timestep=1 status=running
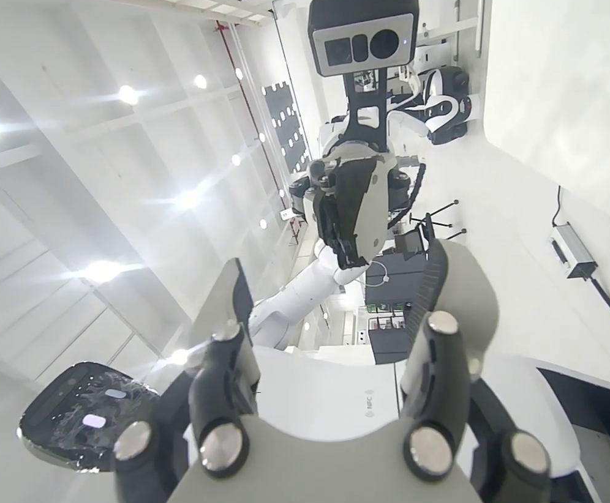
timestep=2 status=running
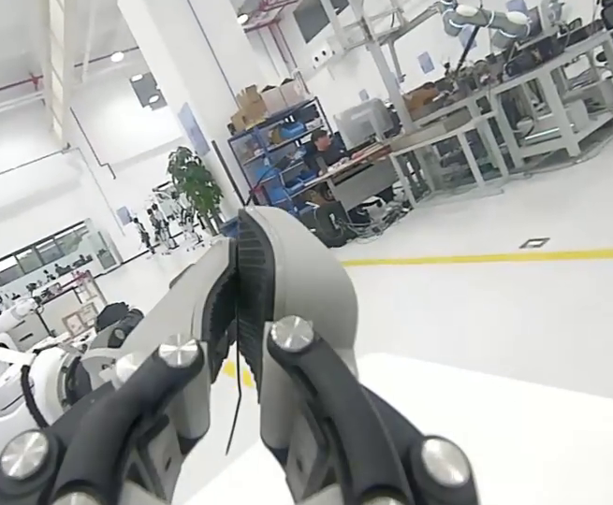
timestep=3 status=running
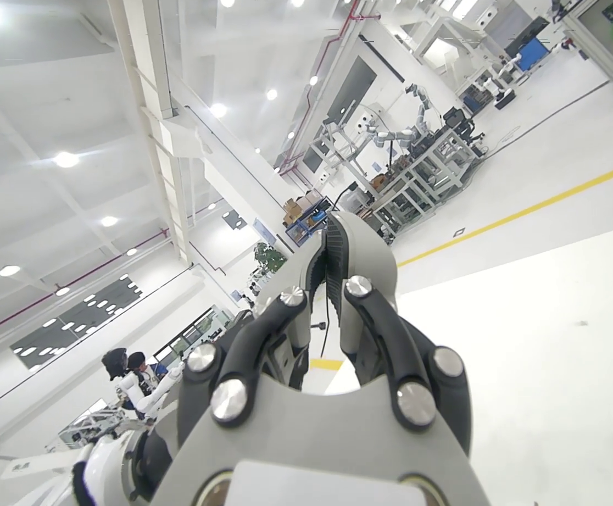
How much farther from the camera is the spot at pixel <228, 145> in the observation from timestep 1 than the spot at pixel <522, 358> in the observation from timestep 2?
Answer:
4.24 metres.
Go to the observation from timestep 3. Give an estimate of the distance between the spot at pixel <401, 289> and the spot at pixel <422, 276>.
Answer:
0.28 metres.
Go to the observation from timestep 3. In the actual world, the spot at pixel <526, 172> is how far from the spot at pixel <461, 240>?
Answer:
1.04 metres.
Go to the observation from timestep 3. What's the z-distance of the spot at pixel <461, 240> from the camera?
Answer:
2.32 metres.
